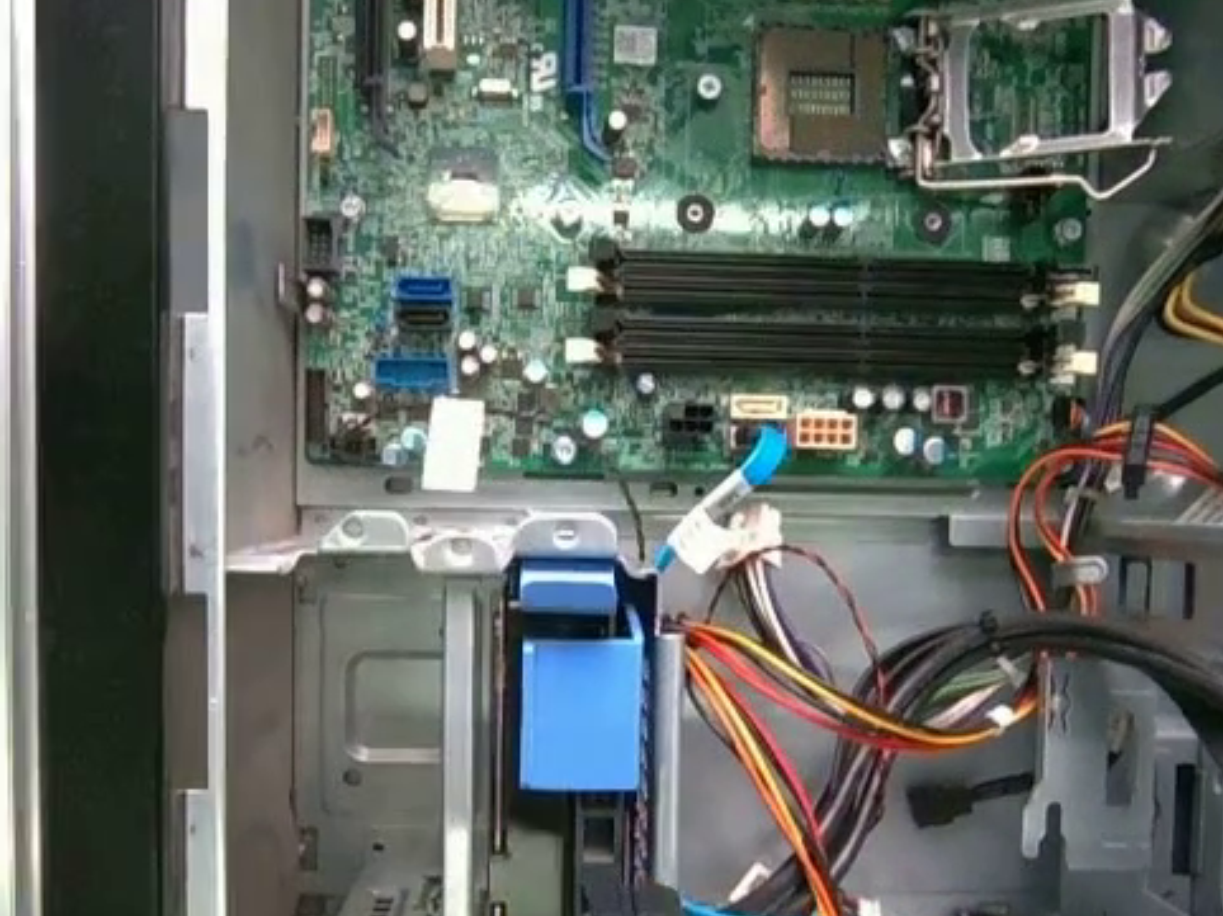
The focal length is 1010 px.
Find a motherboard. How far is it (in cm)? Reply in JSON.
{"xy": [627, 206], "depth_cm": 30.9}
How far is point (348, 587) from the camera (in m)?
0.33
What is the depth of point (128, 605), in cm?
15.4
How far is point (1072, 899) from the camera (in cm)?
32.1
